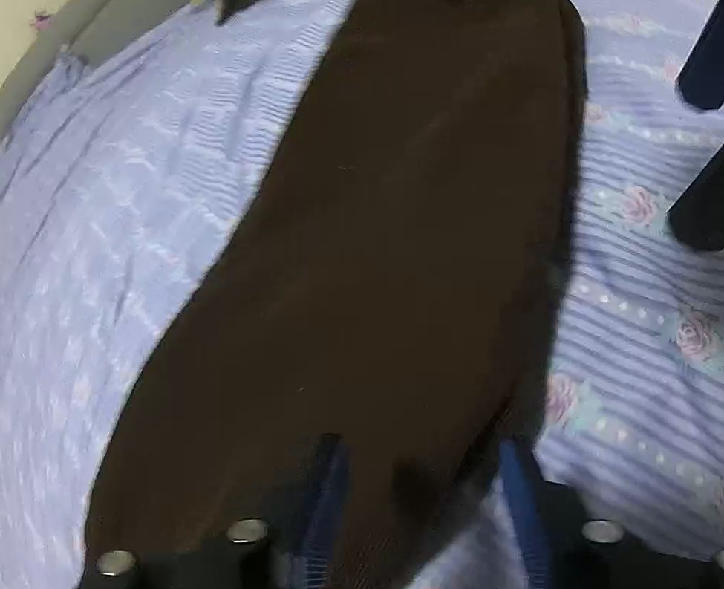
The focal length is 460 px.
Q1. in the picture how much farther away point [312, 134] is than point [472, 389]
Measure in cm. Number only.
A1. 13.4

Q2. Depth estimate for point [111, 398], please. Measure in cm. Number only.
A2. 32.7

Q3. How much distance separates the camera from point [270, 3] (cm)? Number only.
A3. 61.4

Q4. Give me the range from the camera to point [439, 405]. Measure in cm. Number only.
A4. 15.5

